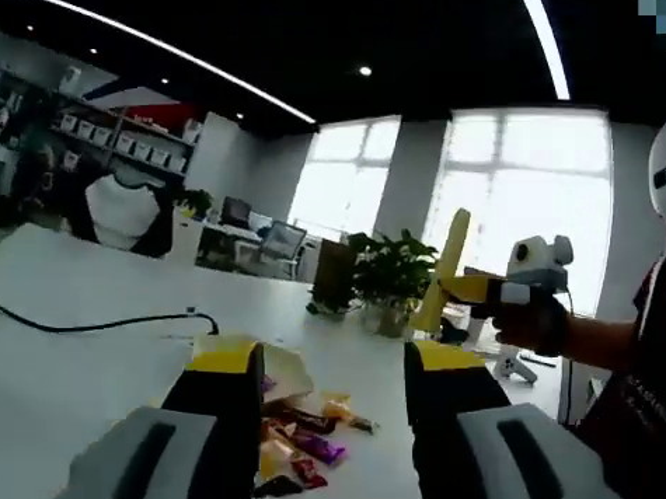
Nearer to camera: the spot at x=492, y=156, or the spot at x=157, y=115?
A. the spot at x=492, y=156 B. the spot at x=157, y=115
A
The spot at x=107, y=321 or the spot at x=487, y=159, farther from camera?
A. the spot at x=487, y=159 B. the spot at x=107, y=321
A
Guess how far the spot at x=460, y=366 is from the lens.
A. 0.15 meters B. 0.08 meters
B
Give me the depth of the spot at x=400, y=188.
A. 10.21 meters B. 5.59 meters C. 3.06 meters D. 1.67 meters
C
How far is the spot at x=522, y=34 from me, looking through this camera?
A. 3.17 meters B. 14.80 meters C. 1.47 meters D. 6.85 meters
C
Q: distance between the spot at x=460, y=366 and the spot at x=522, y=34?
A. 2.60 meters B. 0.38 meters C. 1.37 meters D. 0.73 meters
A
